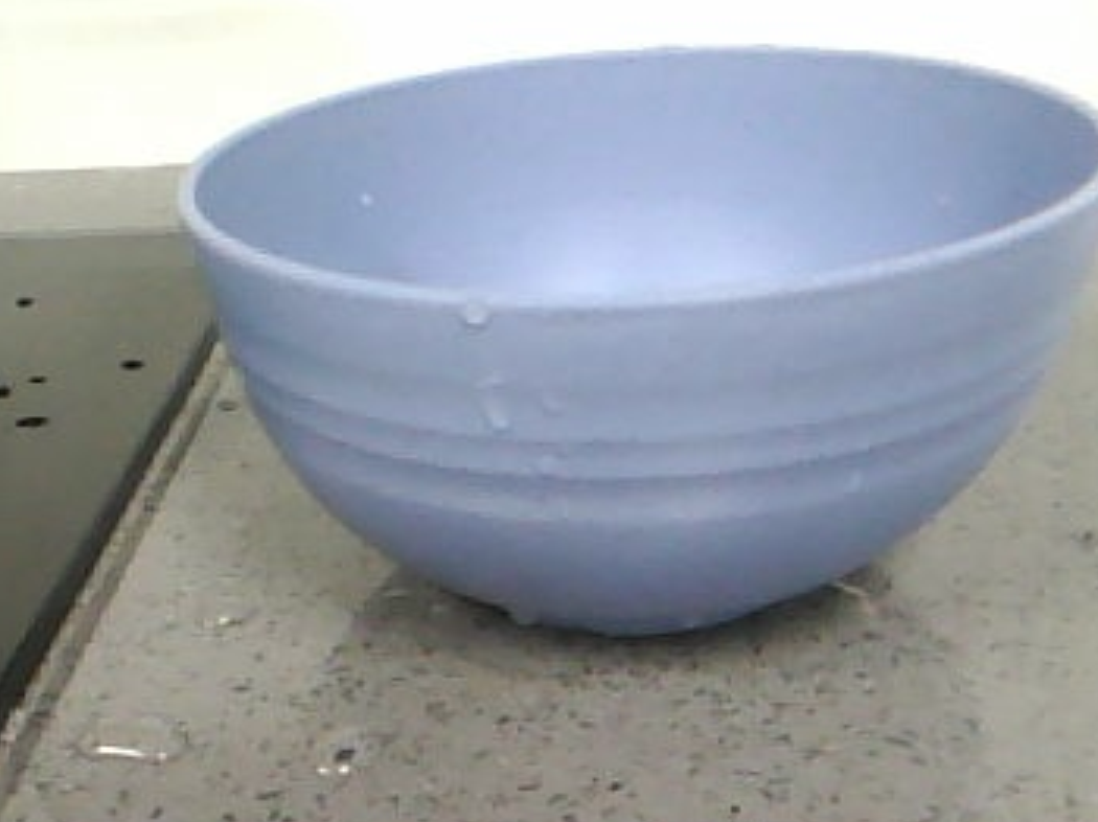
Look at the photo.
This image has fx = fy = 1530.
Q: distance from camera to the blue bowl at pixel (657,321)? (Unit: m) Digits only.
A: 0.188
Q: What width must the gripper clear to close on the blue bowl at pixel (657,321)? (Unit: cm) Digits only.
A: 11.8
